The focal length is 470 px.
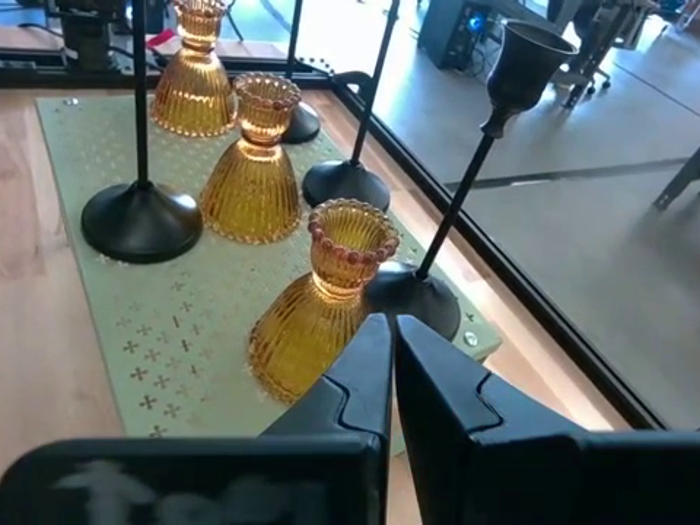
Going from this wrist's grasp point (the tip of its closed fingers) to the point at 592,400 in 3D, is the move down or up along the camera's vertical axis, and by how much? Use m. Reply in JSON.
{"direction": "down", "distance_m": 0.117}

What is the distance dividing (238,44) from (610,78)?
441.3cm

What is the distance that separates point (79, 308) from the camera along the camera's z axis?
397 millimetres

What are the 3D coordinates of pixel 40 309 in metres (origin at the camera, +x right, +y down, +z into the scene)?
(-0.252, 0.039, 0.387)

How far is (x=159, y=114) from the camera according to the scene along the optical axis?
37.9cm

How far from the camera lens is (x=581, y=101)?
370.7cm

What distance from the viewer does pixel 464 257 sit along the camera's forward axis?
1.883 ft

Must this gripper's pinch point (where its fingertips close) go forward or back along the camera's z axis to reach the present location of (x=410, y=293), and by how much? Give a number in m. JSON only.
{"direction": "forward", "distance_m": 0.163}

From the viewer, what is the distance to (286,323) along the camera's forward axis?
22.9cm

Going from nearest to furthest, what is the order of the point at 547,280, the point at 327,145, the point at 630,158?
the point at 327,145
the point at 547,280
the point at 630,158

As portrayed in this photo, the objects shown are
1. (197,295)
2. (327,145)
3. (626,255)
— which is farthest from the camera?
(626,255)

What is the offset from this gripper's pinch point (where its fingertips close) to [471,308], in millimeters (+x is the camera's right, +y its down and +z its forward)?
(68, 12, 204)

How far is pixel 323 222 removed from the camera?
7.96 inches

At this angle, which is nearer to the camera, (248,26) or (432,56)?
(248,26)

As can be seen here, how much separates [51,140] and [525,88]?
1.023 ft

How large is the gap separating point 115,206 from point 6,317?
0.187 metres

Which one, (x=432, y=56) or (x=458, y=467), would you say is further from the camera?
(x=432, y=56)

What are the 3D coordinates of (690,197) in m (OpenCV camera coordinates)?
(2.129, -0.406, 2.911)

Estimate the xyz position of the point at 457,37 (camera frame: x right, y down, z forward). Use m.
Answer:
(0.799, -1.678, 3.512)

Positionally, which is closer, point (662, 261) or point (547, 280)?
point (547, 280)

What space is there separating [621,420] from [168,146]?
0.474 m

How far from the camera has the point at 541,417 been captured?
0.062 metres

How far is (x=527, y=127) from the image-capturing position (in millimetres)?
3104

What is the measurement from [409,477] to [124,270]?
253 mm

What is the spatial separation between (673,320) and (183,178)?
7.457ft

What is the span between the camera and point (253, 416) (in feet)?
0.736

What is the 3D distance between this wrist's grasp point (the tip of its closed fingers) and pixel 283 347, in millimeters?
131
